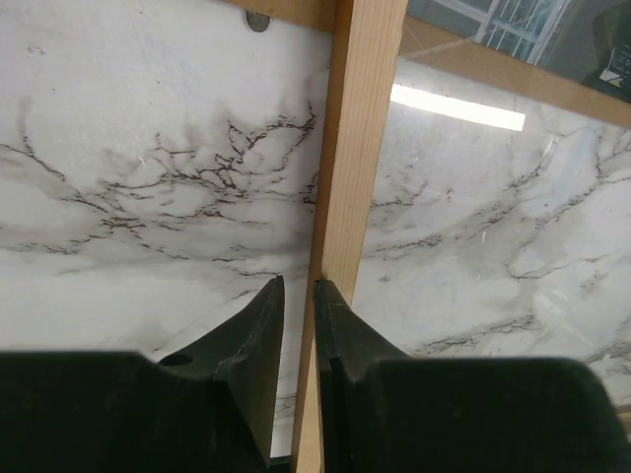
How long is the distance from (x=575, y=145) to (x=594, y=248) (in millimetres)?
68

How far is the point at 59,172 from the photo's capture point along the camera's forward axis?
0.132 m

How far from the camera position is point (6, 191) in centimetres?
13.3

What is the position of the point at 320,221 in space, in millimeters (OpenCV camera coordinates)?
(1, -8, 148)

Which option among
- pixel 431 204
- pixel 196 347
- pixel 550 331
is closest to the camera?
pixel 196 347

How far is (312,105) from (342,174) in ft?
0.090

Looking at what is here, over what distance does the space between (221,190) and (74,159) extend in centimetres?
5.0

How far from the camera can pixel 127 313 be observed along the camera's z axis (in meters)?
0.170

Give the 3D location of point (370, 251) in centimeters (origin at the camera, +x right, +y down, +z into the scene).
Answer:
(2.4, 0.5, 17.5)

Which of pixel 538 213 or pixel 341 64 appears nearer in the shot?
pixel 341 64

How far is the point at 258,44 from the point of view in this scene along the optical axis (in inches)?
4.80

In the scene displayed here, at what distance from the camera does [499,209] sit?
0.576ft

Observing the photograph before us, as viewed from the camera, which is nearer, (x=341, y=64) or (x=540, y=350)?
(x=341, y=64)

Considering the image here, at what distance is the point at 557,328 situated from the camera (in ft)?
0.766

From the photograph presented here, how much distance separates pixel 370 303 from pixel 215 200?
3.62 inches

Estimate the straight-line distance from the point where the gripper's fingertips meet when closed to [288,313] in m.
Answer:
0.042

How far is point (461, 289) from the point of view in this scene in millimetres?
199

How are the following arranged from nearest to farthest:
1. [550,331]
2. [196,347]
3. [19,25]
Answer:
[196,347] < [19,25] < [550,331]

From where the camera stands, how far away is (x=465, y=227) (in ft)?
0.582

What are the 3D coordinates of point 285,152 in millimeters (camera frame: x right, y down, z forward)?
(-12, -33, 143)

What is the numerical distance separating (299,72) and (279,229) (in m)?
0.061

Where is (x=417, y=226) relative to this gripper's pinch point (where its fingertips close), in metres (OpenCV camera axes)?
(0.051, -0.025, 0.023)

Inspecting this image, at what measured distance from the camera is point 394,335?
0.689ft

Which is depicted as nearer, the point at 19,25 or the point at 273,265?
the point at 19,25

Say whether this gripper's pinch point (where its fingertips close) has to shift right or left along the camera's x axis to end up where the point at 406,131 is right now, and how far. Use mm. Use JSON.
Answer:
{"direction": "right", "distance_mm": 40}

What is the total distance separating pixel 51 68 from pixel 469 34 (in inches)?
5.26

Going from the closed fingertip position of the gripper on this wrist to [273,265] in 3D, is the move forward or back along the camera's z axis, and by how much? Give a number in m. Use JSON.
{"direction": "forward", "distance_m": 0.021}
